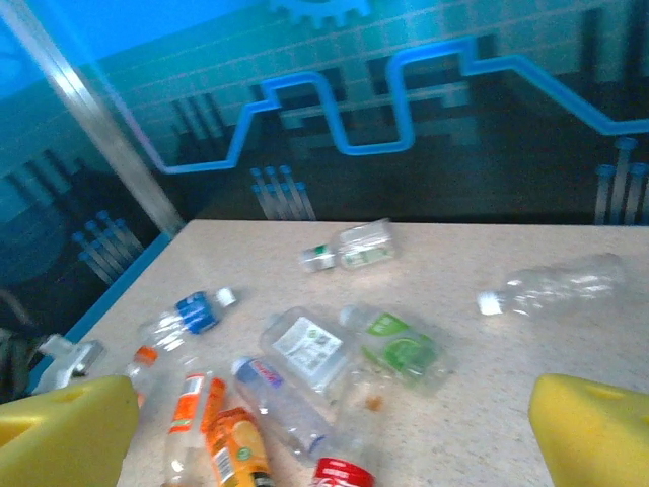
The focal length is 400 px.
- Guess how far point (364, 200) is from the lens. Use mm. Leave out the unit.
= 746
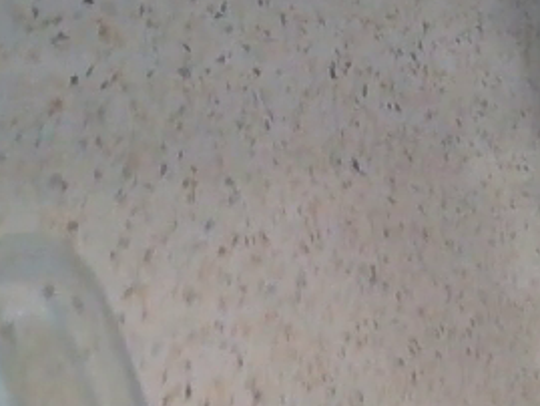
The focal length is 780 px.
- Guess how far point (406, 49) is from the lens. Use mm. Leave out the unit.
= 296
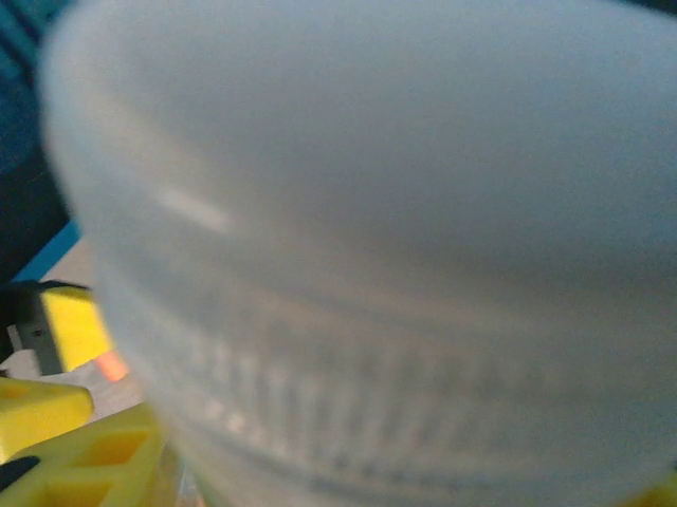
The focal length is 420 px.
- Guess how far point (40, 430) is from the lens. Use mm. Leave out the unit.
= 171
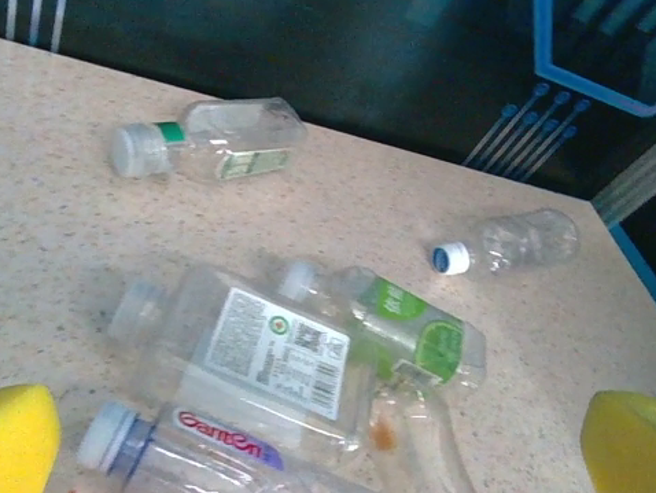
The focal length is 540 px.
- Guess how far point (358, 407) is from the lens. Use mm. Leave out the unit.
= 328
